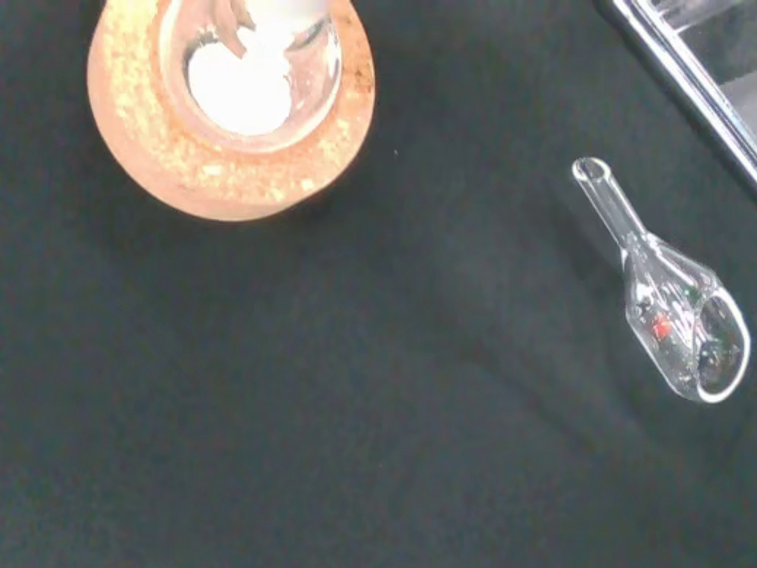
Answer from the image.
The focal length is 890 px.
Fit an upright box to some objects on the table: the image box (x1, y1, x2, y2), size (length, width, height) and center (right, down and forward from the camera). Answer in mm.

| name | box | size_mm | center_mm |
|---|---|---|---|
| clear glass funnel | [573, 158, 751, 403] | [103, 30, 28] | [103, 0, 329] |

